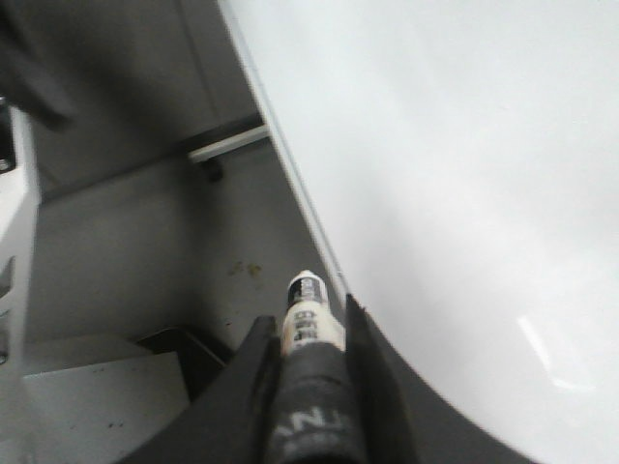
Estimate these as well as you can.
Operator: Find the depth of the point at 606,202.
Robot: Approximately 26.5 cm.
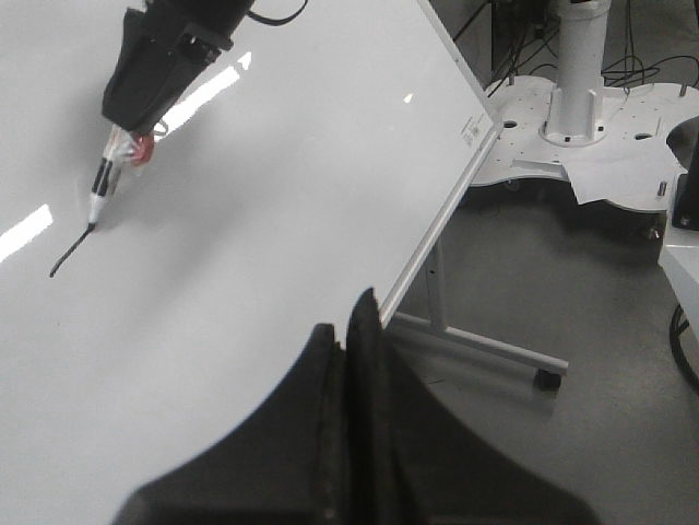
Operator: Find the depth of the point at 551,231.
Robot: Approximately 173.6 cm.
